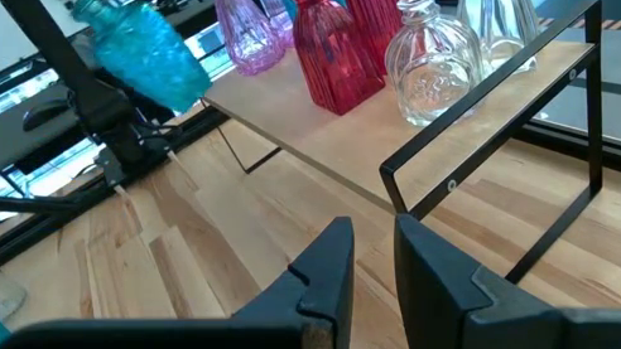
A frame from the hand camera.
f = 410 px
- viewer distance to the point at column 184, row 178: 69.8 cm
- viewer distance to the point at column 165, row 62: 37.6 cm
- viewer distance to the point at column 5, row 100: 285.9 cm
- viewer distance to the point at column 484, row 289: 6.5 cm
- viewer distance to the point at column 606, row 88: 168.8 cm
